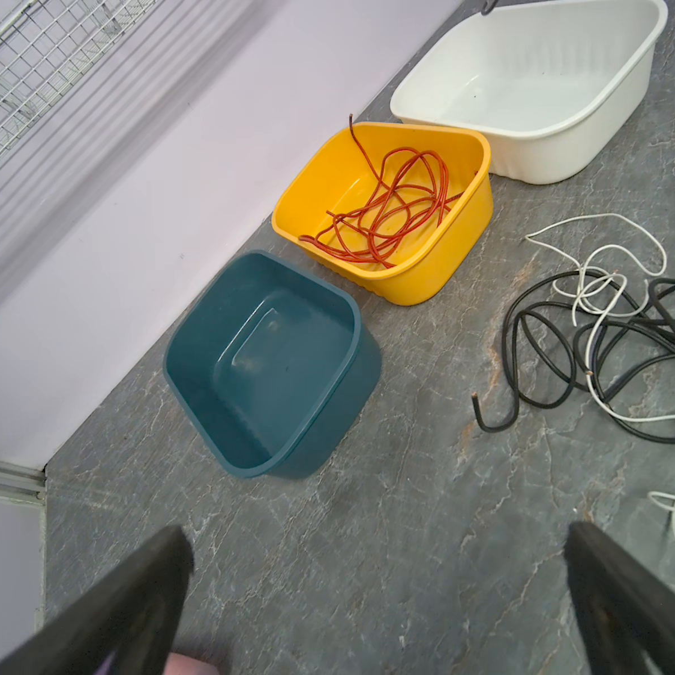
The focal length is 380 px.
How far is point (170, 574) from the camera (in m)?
0.09
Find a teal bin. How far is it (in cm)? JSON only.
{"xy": [274, 355], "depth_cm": 43.1}
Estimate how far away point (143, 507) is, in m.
0.42
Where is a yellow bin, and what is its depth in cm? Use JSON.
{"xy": [334, 184], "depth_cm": 49.3}
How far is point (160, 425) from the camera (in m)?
0.48
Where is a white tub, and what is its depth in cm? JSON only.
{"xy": [536, 76], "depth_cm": 43.4}
